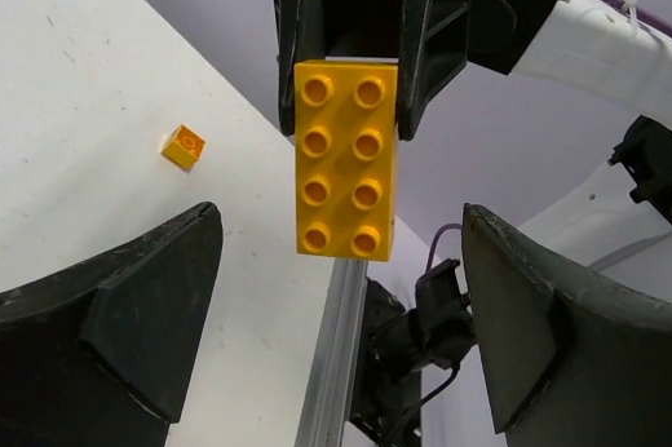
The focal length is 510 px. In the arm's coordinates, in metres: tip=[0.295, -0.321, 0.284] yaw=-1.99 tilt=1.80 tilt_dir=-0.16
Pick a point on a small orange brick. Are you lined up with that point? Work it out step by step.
Small orange brick: pixel (184, 146)
Spot straight below the gripper: below the picture
Offset right in the picture ~ 0.000 m
Offset up in the picture ~ 0.322 m
Picture right, in the arm's axes = (cos(yaw), sin(yaw)) = (cos(-1.99), sin(-1.99)) = (-0.407, -0.913)
Picture up, in the arm's axes = (-sin(yaw), cos(yaw)) = (0.913, -0.407)
Move = offset right * picture right + offset up * picture up = 0.000 * (-0.407, -0.913) + 0.322 * (0.913, -0.407) = (0.294, -0.131) m
Goal = tip + move = (0.295, -0.321) + (0.294, -0.131) = (0.589, -0.452) m
Length of the move = sqrt(0.294**2 + (-0.131)**2) = 0.322 m
Lined up (within 0.02 m)? 0.322 >= 0.02, so no
